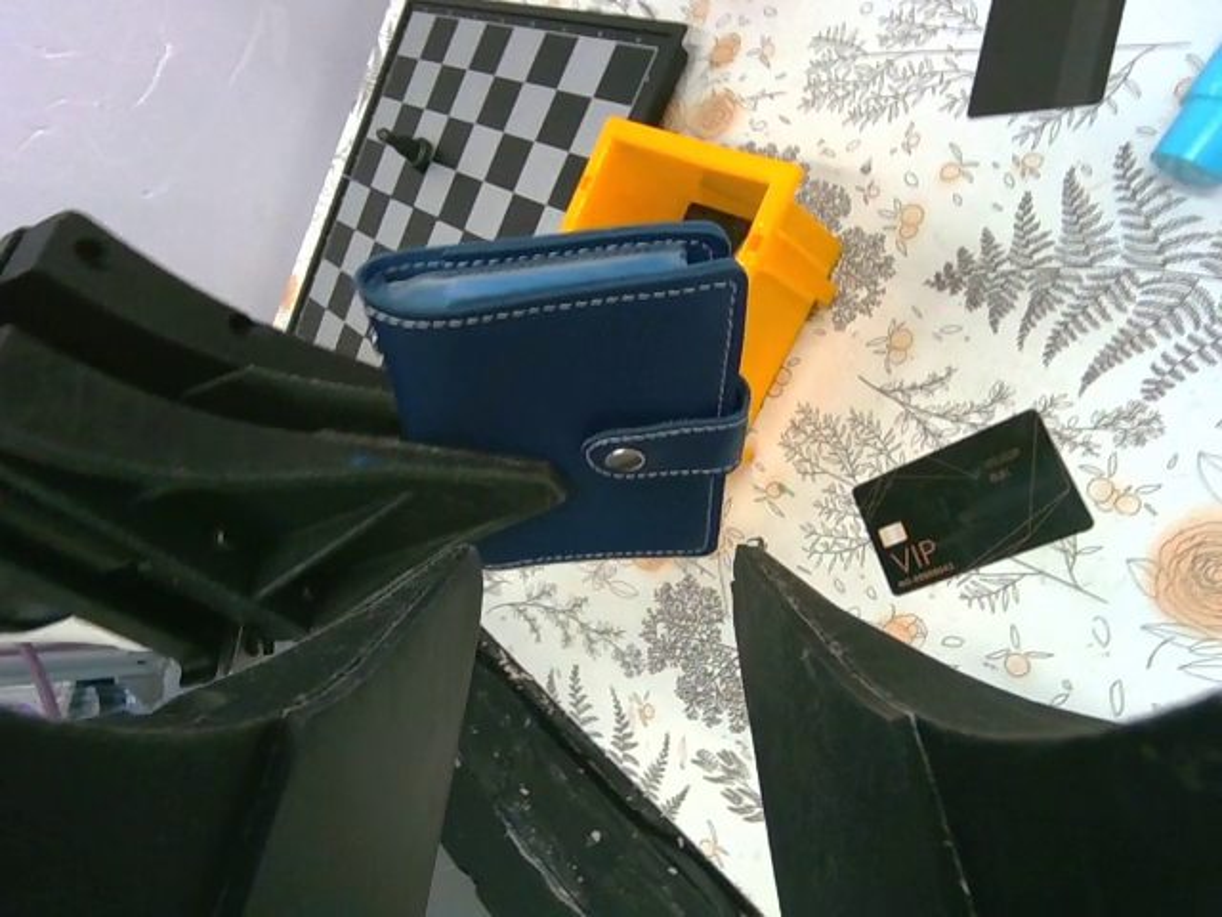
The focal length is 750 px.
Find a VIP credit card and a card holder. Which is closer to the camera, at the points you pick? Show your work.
VIP credit card: pixel (990, 497), depth: about 31.5 cm
Card holder: pixel (583, 352), depth: about 15.4 cm
Depths: 15.4 < 31.5
Closer to the camera: card holder
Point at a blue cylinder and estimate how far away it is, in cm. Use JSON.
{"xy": [1190, 148], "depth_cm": 26.5}
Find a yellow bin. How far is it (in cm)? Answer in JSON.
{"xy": [646, 172], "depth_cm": 38.8}
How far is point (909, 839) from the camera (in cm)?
6.3
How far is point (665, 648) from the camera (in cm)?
40.7
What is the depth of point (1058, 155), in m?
0.315
